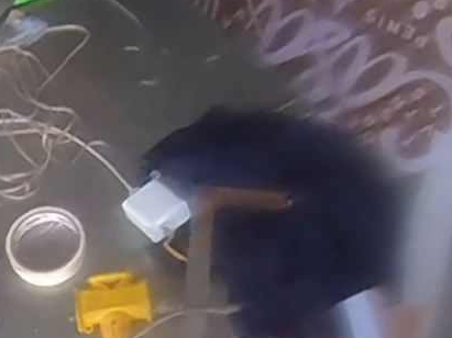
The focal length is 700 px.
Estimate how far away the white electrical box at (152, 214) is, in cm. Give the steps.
Edge pixels: (136, 188), (177, 230)
Physical size ≈ 6.7 cm
Apparent size = sqrt((177 - 136)^2 + (230 - 188)^2) = 59 px
Distance = focal length * physical size / apparent size = 700 * 6.7 / 59 = 79.5 cm
